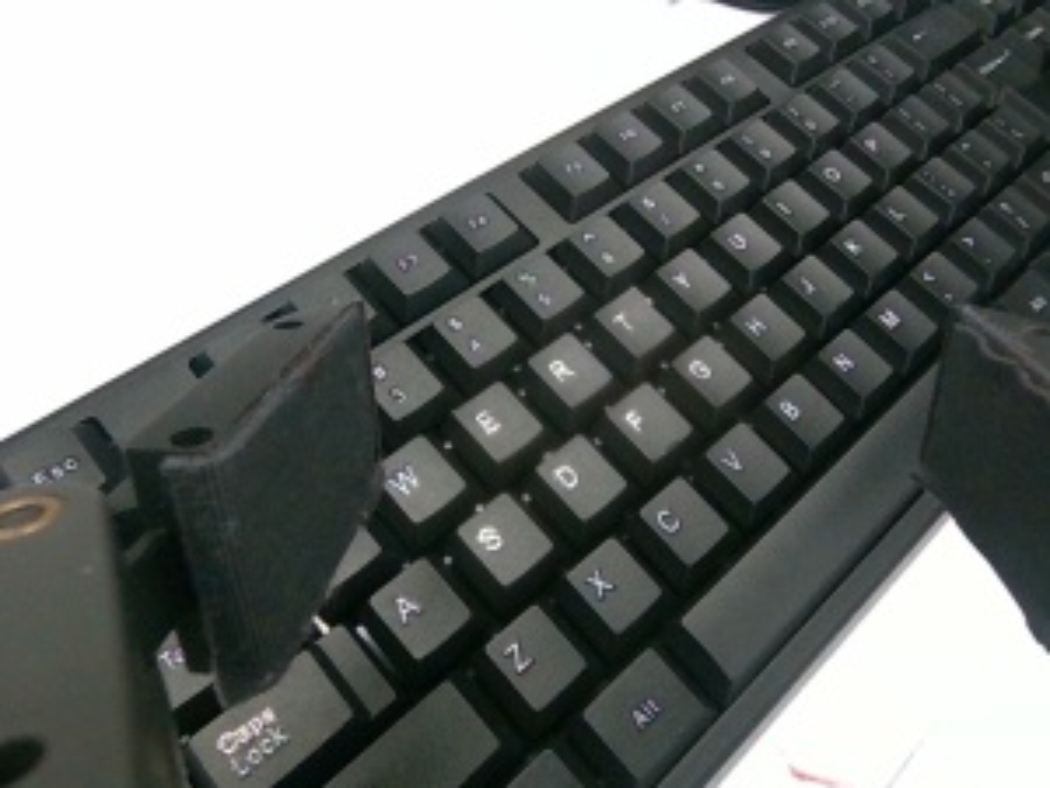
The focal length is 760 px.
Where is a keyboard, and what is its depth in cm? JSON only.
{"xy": [659, 302], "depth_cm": 17.0}
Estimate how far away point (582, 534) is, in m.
0.142
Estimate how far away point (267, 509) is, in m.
0.077
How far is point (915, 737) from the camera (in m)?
0.151
